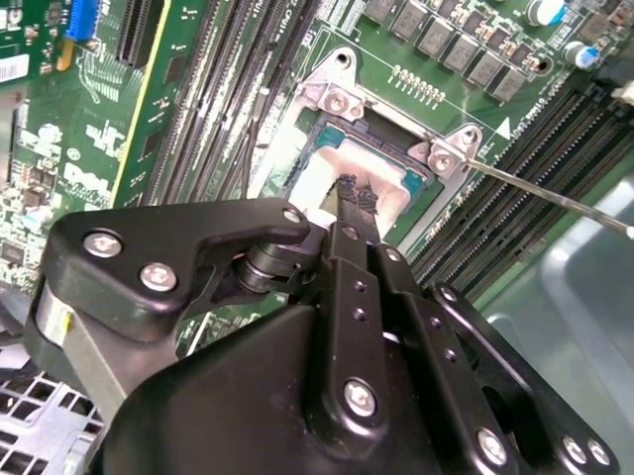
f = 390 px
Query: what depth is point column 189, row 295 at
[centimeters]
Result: 7.2 centimeters
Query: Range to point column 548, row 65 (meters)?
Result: 0.134 meters
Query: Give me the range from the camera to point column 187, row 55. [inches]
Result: 5.3 inches
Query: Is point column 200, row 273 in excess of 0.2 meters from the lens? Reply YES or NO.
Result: NO
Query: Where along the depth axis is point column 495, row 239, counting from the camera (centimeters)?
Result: 17.0 centimeters
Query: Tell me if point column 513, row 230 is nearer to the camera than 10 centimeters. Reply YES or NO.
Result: NO
